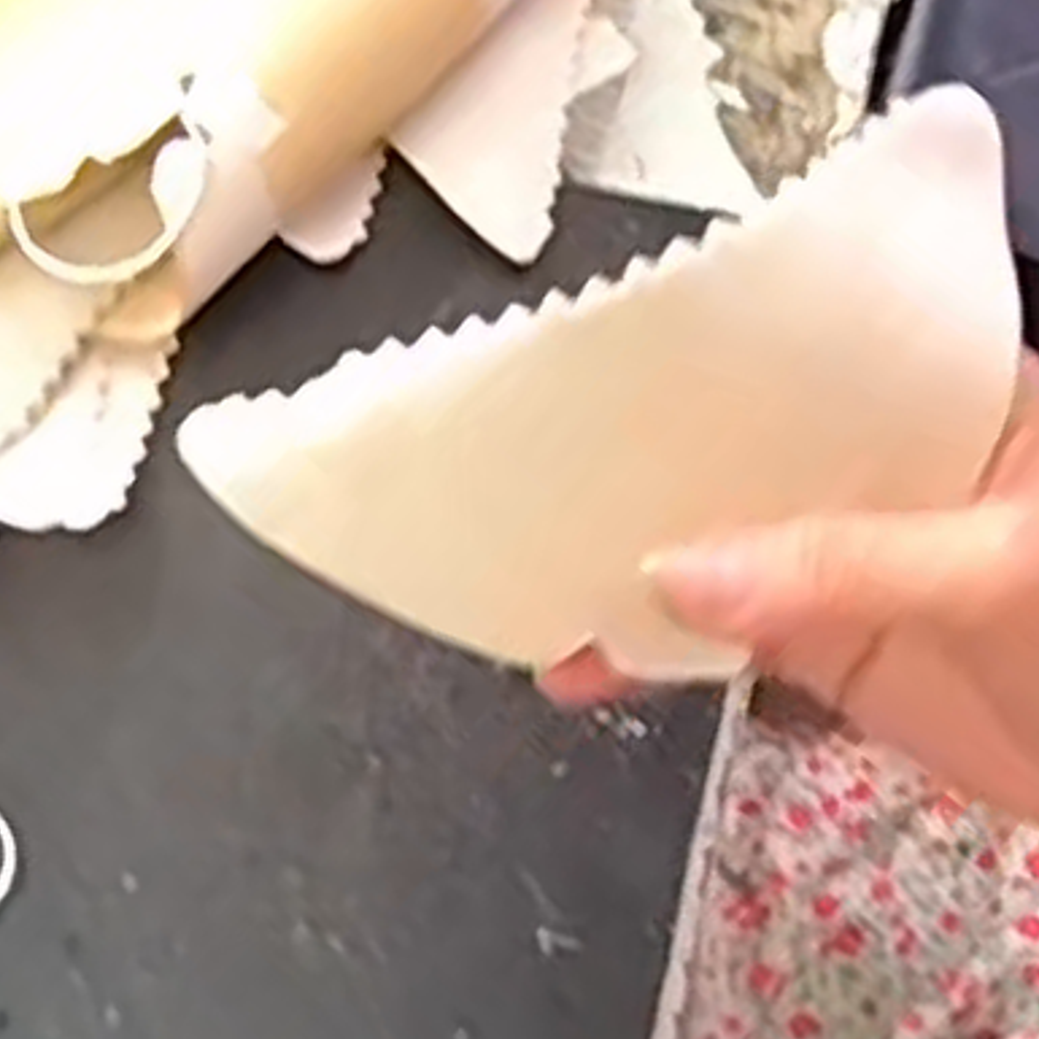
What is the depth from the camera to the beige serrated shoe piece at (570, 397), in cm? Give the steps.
Edges: (205, 492), (1002, 139)
Real span across the view ≈ 14.6 cm
Span in pixels = √((1002 - 205)² + (492 - 139)²) = 872 px
Focal length ≈ 1760 px
Distance = focal length × real span / span in pixels = 1760 × 14.6 / 872 = 29.5 cm
